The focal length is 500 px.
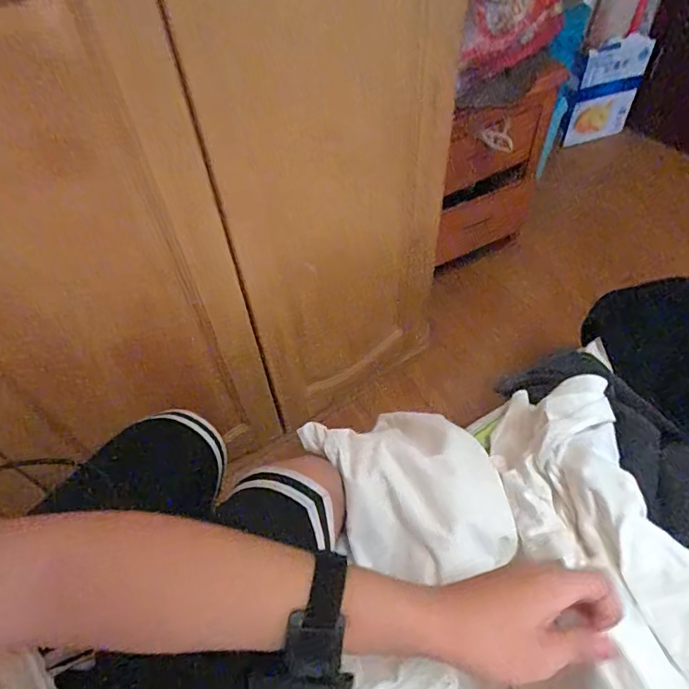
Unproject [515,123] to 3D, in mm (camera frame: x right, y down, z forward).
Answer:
(358, -463, 1026)

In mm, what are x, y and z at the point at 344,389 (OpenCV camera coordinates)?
(1, 95, 1071)

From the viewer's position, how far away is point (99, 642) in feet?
1.05

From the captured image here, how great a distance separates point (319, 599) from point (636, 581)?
27.4cm

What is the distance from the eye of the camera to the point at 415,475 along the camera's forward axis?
0.54m

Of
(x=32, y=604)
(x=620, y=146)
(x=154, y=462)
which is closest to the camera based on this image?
(x=32, y=604)

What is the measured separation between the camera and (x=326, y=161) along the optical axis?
0.70 m

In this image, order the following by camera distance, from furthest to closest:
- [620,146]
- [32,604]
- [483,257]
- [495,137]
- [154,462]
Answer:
[620,146], [483,257], [495,137], [154,462], [32,604]

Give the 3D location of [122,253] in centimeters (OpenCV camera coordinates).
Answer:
(-30.5, -12.6, 69.3)

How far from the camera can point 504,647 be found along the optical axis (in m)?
0.32

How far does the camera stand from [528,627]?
0.32 metres

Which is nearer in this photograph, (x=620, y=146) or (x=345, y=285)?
(x=345, y=285)

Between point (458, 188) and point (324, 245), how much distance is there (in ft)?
1.45

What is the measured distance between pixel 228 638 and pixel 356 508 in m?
0.23

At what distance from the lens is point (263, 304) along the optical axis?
35.43 inches

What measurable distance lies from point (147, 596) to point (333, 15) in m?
0.57

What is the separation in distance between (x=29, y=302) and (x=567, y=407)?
682mm

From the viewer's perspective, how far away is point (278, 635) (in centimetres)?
32.8

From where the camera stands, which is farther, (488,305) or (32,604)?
(488,305)

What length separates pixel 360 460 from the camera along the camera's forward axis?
0.57 metres

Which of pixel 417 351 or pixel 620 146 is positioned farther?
pixel 620 146

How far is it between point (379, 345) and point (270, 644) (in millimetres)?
718

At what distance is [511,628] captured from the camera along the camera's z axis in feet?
1.06
